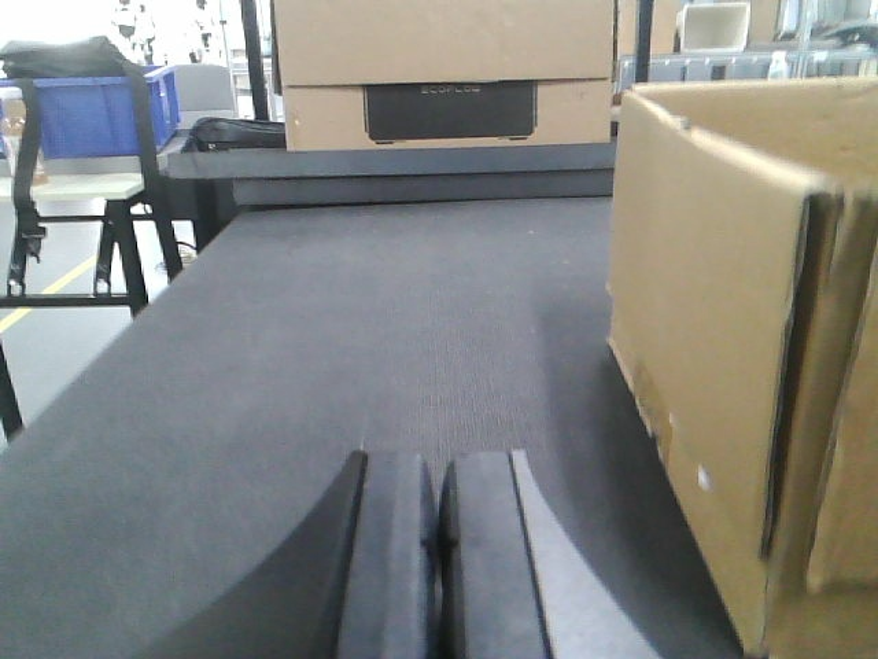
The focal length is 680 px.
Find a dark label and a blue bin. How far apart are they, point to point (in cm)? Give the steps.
Dark label: pixel (450, 113), depth ≈ 97.1 cm
Blue bin: pixel (96, 110), depth ≈ 143.8 cm
Difference in the image plane ≈ 73.9 cm
Depth difference = 143.8 - 97.1 = 46.7 cm
Distance = √(difference in the image plane² + depth difference²) = √(73.9² + 46.7²) = 87.4 cm
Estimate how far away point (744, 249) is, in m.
0.25
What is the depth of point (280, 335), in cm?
59.0
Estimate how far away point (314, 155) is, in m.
0.97
